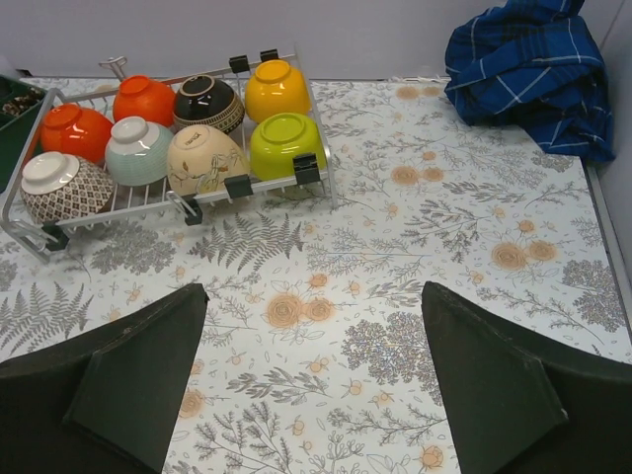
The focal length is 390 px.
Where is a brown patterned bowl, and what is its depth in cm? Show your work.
Position in the image: (62, 188)
Endpoints: (63, 154), (71, 218)
Size in pixels = √((71 − 63)² + (218 − 154)²) = 64 px
Real size ≈ 8.5 cm
Depth = focal length × real size / size in pixels = 390 × 8.5 / 64 = 51.8 cm
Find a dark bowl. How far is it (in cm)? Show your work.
Position in the image: (207, 101)
Endpoints: (176, 100), (243, 106)
Size in pixels = √((243 − 176)² + (106 − 100)²) = 67 px
Real size ≈ 9.7 cm
Depth = focal length × real size / size in pixels = 390 × 9.7 / 67 = 56.5 cm
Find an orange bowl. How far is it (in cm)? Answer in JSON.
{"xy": [145, 98], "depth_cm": 58.8}
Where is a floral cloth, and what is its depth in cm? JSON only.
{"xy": [312, 380], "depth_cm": 40.8}
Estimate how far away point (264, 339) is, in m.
0.440
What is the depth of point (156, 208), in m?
0.489
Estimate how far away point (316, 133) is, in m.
0.503
